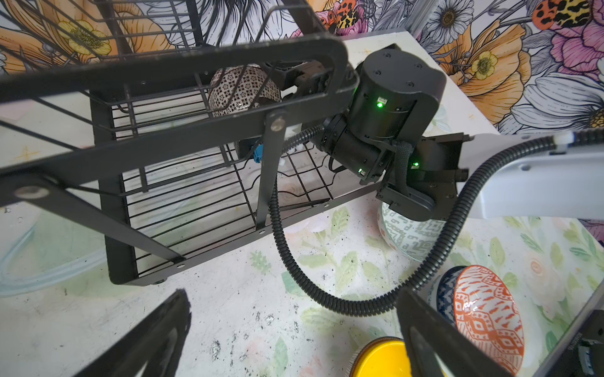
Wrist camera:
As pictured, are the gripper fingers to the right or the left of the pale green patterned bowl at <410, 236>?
left

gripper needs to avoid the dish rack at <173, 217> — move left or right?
right

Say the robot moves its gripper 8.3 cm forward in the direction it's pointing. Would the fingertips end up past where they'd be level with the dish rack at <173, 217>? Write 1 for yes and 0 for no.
0

